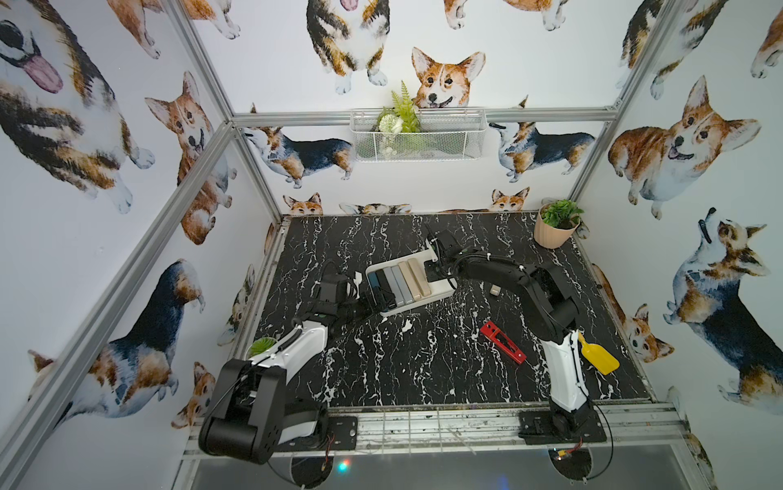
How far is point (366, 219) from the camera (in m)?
1.23
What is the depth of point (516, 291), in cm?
57.2
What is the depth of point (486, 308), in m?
0.97
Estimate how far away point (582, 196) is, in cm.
118.4
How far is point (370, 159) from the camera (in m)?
0.93
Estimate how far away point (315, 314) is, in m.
0.68
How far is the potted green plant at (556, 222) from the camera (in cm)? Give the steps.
Edge pixels: (541, 246), (570, 199)
True span ~ 18.5 cm
Span in the image = sqrt((570 - 541)**2 + (246 - 199)**2) = 55 px
Focal length ~ 300 px
Depth = focal length * true span / span in the image = 300 * 18.5 / 55 = 100.9 cm
